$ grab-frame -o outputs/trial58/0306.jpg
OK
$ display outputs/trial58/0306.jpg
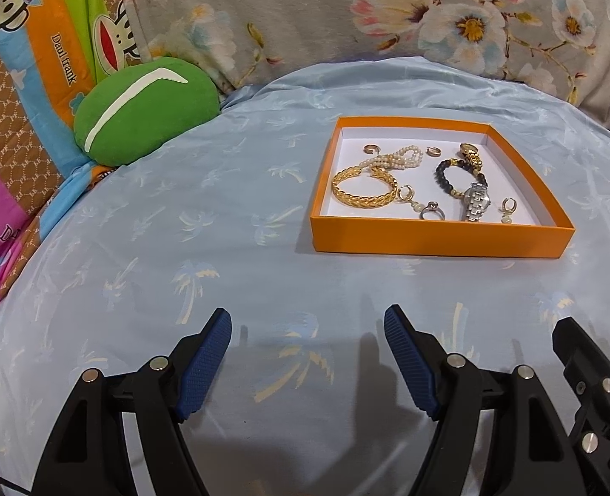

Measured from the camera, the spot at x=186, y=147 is 0.406 metres away.
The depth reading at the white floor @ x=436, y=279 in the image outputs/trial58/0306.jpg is 0.152 metres.
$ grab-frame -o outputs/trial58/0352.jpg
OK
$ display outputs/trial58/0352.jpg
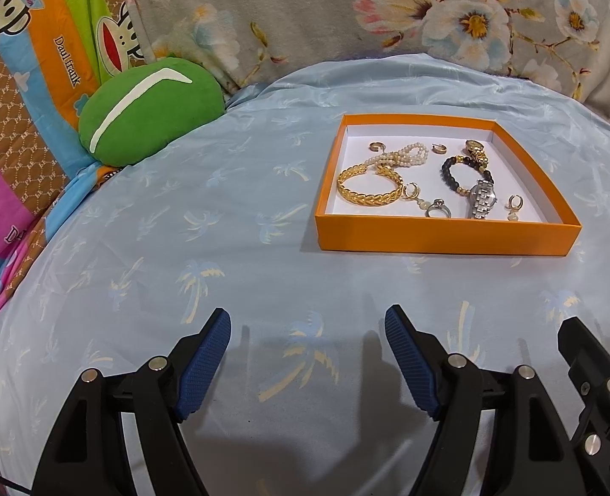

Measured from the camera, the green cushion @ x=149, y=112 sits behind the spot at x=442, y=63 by 0.061 metres.
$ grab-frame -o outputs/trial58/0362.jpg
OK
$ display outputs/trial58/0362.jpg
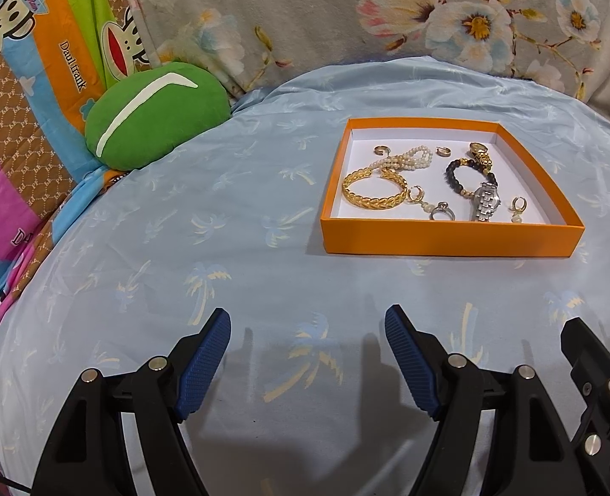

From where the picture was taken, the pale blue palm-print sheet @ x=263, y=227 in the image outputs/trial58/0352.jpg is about 0.217 metres away.
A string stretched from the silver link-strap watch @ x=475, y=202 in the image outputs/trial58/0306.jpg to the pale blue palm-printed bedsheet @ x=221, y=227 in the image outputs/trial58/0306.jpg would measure 0.220 metres.
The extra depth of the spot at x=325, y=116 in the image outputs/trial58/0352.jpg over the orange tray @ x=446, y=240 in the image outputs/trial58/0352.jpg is 0.240 metres.
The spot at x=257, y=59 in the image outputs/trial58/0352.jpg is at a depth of 0.491 metres.
